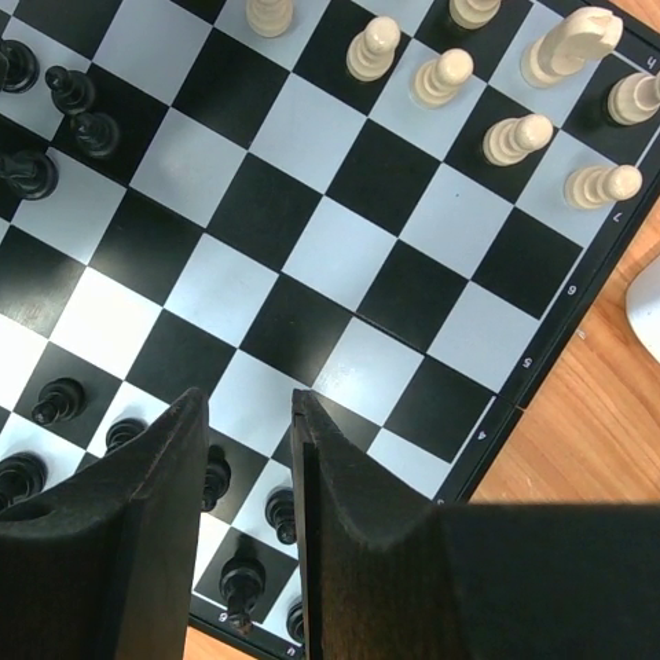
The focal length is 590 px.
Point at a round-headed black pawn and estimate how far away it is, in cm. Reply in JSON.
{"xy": [279, 505], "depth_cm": 22.6}
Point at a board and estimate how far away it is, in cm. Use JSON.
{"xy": [296, 246], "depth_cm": 21.7}
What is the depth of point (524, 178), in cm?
21.6
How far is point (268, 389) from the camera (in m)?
0.224
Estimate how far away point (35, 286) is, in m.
0.218
